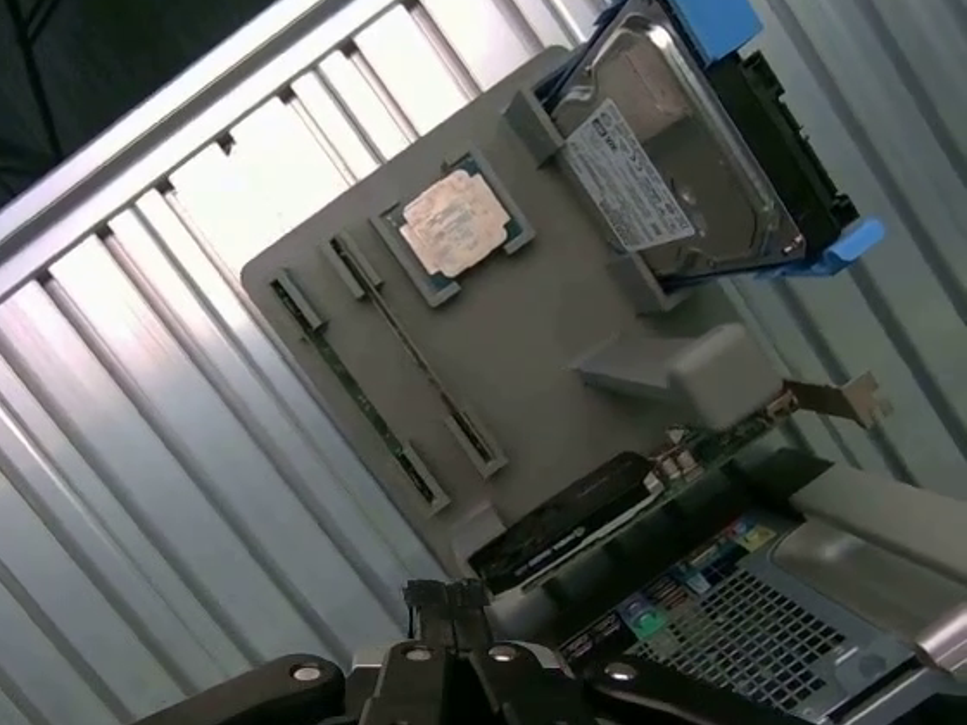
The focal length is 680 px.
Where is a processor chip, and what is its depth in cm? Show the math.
Position in the image: (451, 221)
Edges: (415, 252), (494, 196)
Size in pixels = √((494 - 415)² + (252 - 196)²) = 97 px
Actual size ≈ 4.8 cm
Depth = focal length · actual size / size in pixels = 680 · 4.8 / 97 = 33.6 cm
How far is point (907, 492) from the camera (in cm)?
27.5
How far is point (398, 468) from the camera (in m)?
0.34
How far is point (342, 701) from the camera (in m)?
0.10
